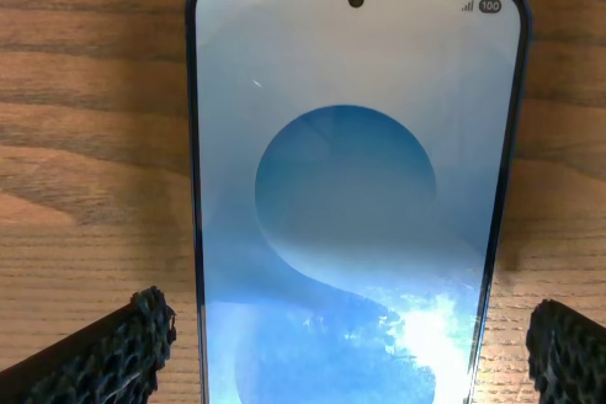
### how far r the fingers from the phone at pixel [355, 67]
Options: 3 centimeters | 6 centimeters
6 centimeters

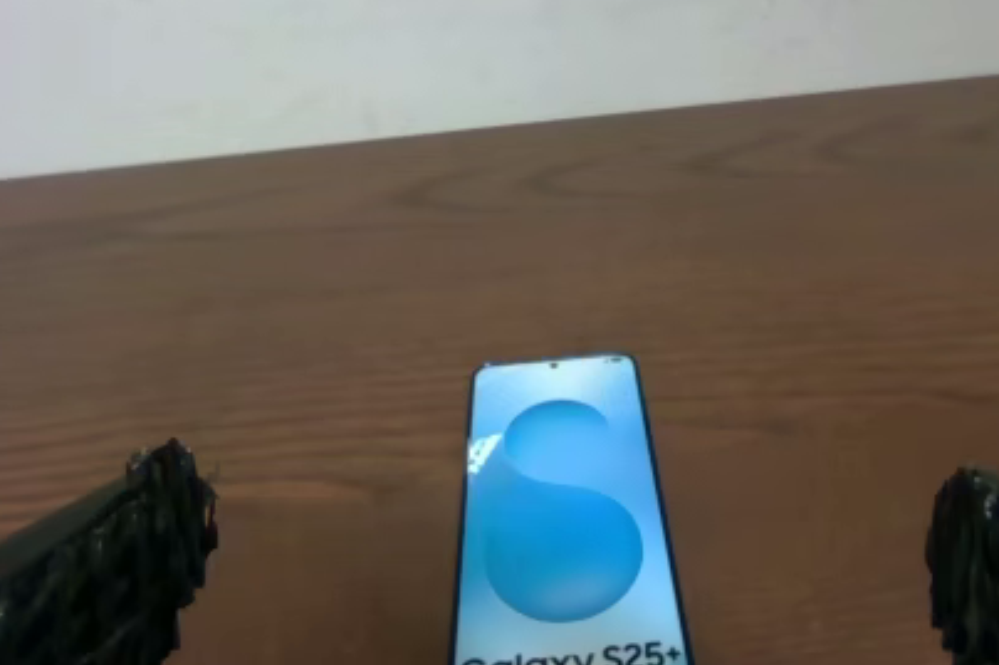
### how far r the fingers from the phone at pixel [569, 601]
Options: 3 centimeters | 6 centimeters | 10 centimeters | 19 centimeters
19 centimeters

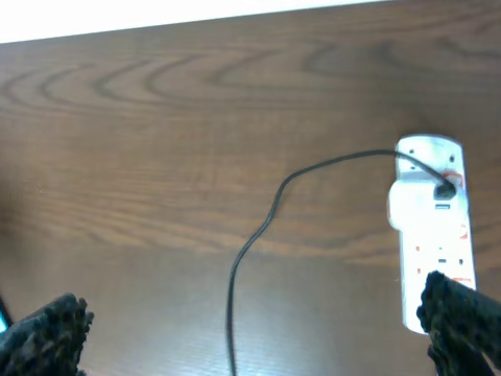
### how far r the fingers from the white adapter
Options: 50 centimeters | 29 centimeters
29 centimeters

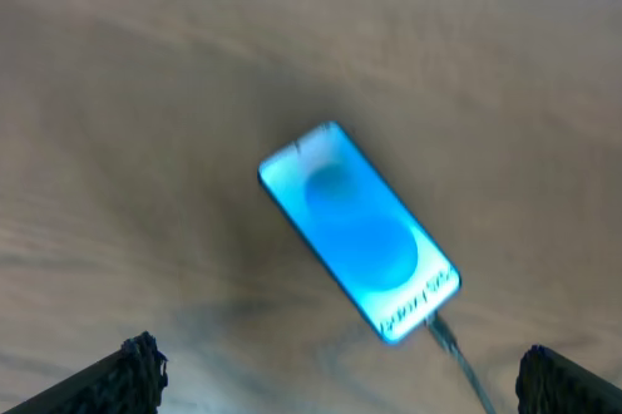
### how far r the fingers from the phone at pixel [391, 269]
Options: 19 centimeters | 37 centimeters
19 centimeters

